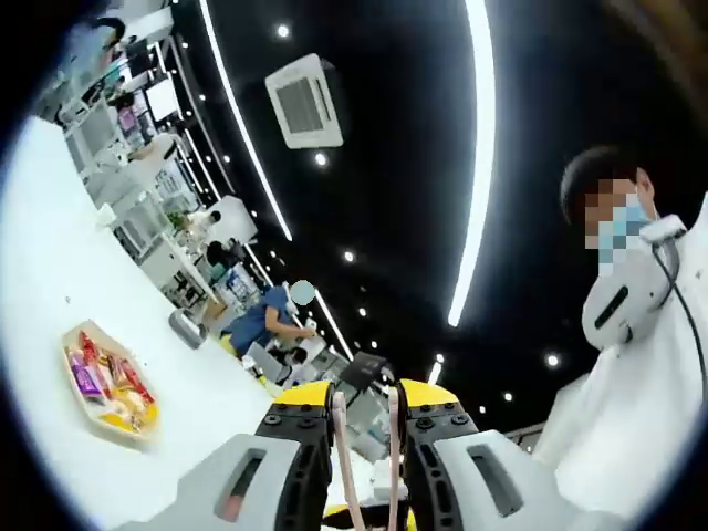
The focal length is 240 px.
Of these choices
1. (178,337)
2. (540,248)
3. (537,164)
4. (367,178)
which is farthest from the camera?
(367,178)

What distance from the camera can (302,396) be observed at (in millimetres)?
88

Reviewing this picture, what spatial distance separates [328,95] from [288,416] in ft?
7.23

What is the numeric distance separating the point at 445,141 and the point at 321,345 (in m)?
5.61

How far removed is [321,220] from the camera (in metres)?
3.46

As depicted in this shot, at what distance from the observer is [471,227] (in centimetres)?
166.3

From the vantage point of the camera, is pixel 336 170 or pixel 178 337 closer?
pixel 178 337

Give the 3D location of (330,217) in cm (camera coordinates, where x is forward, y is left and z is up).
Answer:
(325.3, 43.1, 77.6)

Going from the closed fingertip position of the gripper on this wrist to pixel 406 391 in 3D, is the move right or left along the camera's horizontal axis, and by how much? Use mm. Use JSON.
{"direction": "right", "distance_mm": 22}

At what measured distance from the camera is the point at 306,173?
2.88 meters

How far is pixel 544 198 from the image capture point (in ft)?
4.37

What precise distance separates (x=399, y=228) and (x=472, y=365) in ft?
8.97

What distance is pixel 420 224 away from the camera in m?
2.36

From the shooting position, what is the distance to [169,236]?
7.137ft

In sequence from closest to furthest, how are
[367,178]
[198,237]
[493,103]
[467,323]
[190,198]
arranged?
[493,103] → [367,178] → [467,323] → [198,237] → [190,198]

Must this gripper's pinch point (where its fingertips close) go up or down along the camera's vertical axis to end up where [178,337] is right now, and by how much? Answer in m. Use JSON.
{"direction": "down", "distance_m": 0.179}

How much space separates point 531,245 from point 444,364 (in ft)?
10.23

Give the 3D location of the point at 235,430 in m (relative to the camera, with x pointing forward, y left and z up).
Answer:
(0.450, 0.333, -0.421)

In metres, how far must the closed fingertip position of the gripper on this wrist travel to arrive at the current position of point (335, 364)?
6.19

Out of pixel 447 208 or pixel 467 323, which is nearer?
pixel 447 208

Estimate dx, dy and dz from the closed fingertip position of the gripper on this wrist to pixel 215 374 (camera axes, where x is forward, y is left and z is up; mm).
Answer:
(558, 533, -326)

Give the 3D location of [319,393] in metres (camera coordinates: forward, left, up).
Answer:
(0.093, 0.018, -0.053)

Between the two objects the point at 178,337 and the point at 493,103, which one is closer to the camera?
the point at 178,337

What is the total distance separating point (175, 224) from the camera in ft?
7.26

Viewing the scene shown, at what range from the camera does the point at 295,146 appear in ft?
7.66

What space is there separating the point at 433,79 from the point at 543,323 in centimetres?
267.5

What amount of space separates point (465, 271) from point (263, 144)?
325.3cm
